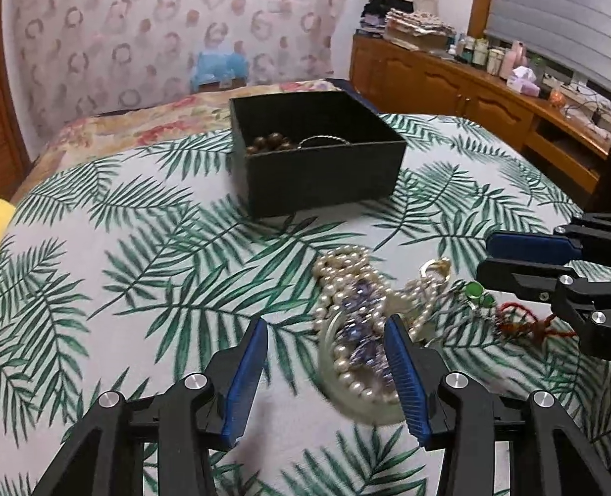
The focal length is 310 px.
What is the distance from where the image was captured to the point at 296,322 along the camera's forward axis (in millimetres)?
175

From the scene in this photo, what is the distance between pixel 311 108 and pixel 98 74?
197.5 centimetres

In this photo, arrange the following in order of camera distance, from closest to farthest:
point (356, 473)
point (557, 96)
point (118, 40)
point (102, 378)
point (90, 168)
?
point (356, 473) < point (102, 378) < point (90, 168) < point (557, 96) < point (118, 40)

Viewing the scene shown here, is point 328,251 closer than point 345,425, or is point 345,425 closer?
point 345,425

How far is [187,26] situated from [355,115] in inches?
74.52

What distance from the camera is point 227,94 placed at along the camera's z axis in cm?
123.3

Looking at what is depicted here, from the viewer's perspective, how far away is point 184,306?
0.178m

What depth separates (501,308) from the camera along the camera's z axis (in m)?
0.180

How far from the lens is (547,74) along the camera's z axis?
3.451 feet

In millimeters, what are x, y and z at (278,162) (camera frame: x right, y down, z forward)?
(-19, -58, 201)

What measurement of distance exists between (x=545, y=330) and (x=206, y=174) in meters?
0.316

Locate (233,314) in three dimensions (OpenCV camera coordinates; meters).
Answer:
(-0.043, 0.039, 0.176)

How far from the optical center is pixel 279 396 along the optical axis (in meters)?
0.143

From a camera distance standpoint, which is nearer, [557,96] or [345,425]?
[345,425]

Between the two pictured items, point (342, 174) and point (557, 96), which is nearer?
point (342, 174)

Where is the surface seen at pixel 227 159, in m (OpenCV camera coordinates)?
(-0.080, -0.089, 0.295)

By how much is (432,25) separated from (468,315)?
1818 mm

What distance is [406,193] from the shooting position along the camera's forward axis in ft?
0.881

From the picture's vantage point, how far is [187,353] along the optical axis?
0.512 feet

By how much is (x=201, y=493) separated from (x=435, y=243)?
0.226 meters

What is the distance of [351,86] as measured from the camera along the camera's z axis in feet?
4.565

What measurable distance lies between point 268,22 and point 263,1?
0.525 ft

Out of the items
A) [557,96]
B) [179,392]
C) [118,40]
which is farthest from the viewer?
[118,40]
